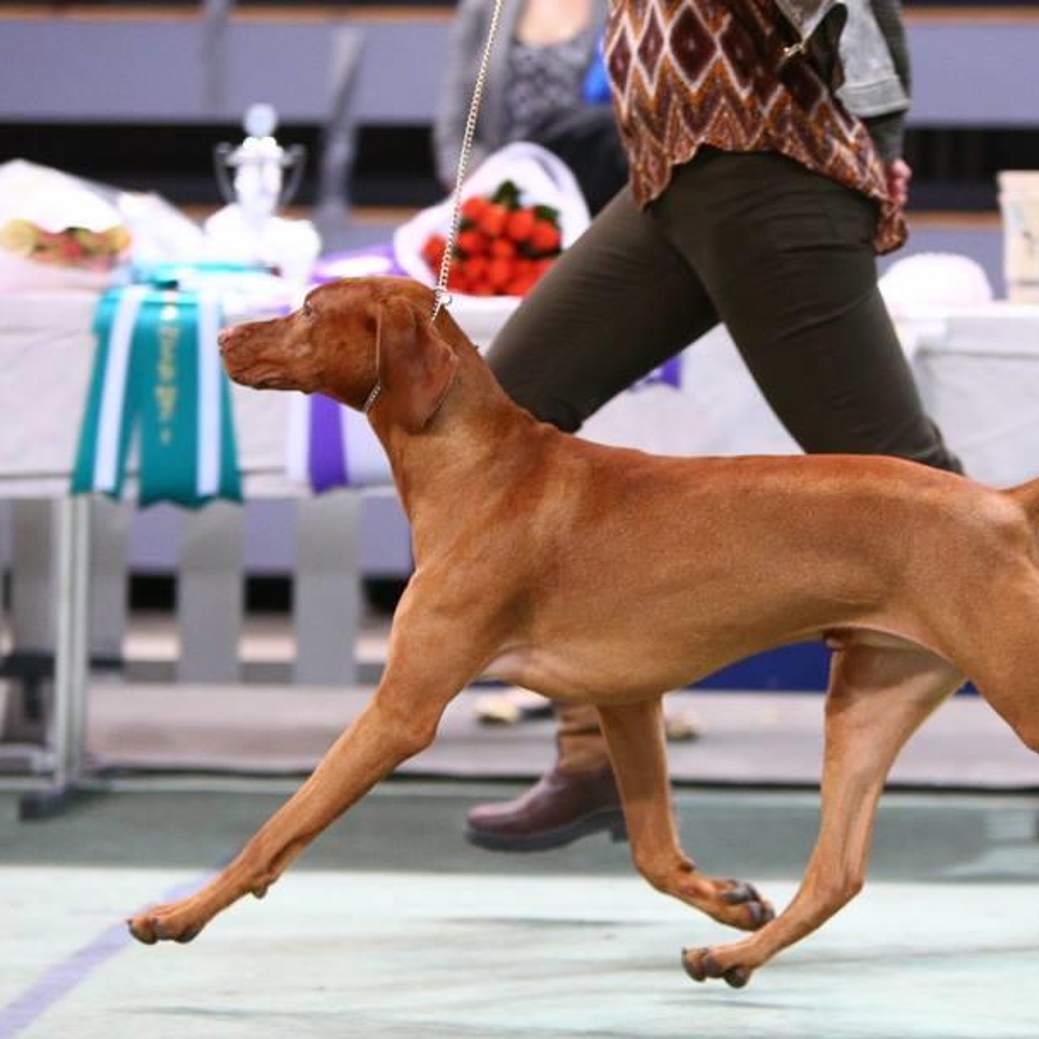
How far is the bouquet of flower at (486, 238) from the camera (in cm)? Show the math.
Endpoints: (543, 204), (456, 293)
True span ≈ 22.8 cm
Span in the image = sqrt((543 - 456)^2 + (293 - 204)^2) = 124 px
Focal length ≈ 4870 px
Depth = focal length * true span / span in the image = 4870 * 22.8 / 124 = 895.5 cm
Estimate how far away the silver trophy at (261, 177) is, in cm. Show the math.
Endpoints: (266, 103), (258, 234)
True span ≈ 24.8 cm
Span in the image = sqrt((266 - 258)^2 + (234 - 103)^2) = 131 px
Depth = focal length * true span / span in the image = 4870 * 24.8 / 131 = 922.0 cm
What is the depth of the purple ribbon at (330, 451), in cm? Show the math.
Endpoints: (320, 396), (328, 491)
True span ≈ 17.2 cm
Span in the image = sqrt((328 - 320)^2 + (491 - 396)^2) = 95 px
Depth = focal length * true span / span in the image = 4870 * 17.2 / 95 = 881.7 cm
